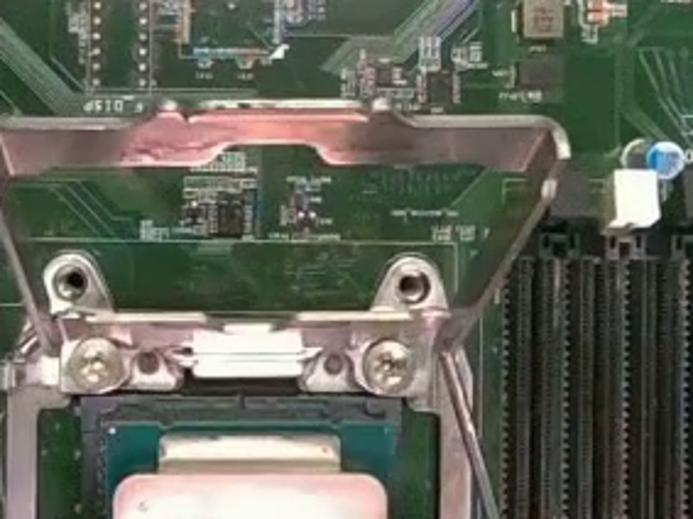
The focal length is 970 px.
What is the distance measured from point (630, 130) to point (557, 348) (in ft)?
0.126

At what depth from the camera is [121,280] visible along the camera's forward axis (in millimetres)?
157

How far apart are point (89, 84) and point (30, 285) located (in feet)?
0.113

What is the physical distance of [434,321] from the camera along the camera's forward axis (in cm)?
16.5

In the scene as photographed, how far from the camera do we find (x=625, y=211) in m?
0.150

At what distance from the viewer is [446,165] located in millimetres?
165

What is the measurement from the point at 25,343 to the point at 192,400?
2.9 centimetres

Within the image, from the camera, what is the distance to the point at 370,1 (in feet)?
0.529

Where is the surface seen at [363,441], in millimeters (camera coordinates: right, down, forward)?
(2, 29, 160)

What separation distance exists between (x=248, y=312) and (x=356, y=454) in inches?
1.11

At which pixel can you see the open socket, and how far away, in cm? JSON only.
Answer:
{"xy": [101, 365], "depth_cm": 15.2}

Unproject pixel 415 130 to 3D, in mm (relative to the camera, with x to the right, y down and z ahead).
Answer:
(11, -21, 161)

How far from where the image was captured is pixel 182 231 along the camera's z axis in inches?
6.23

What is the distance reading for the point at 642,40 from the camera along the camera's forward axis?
0.169 m

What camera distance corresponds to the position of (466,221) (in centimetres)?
16.6
